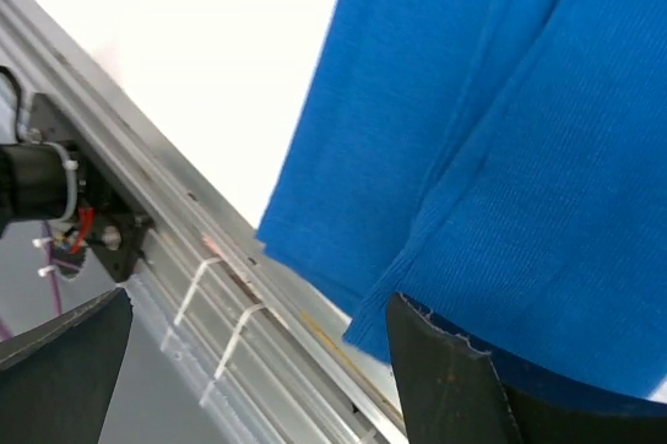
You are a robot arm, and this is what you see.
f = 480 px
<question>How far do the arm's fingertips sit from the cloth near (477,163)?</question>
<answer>102 mm</answer>
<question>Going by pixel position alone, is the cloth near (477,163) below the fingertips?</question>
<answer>no</answer>
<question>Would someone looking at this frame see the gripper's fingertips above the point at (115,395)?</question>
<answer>yes</answer>
